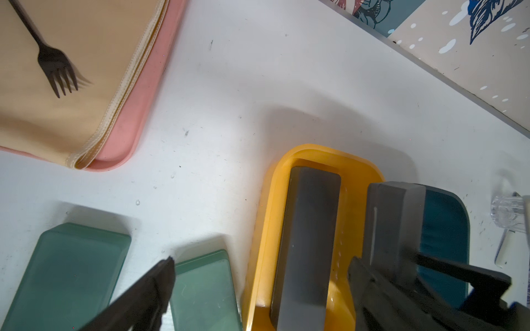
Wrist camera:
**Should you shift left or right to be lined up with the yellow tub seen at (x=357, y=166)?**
Right.

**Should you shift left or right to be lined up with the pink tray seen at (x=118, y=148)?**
Left.

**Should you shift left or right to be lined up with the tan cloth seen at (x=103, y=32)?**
Left.

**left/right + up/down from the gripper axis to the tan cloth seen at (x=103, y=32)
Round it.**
Left: 18cm, up: 12cm.

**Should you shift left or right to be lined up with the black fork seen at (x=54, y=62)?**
Left.

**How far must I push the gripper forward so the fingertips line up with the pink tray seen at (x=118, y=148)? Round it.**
13cm.

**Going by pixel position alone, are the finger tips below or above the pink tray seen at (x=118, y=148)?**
Below.

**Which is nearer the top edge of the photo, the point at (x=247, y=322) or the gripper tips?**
The gripper tips.

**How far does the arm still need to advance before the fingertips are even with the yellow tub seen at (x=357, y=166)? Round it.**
15cm.

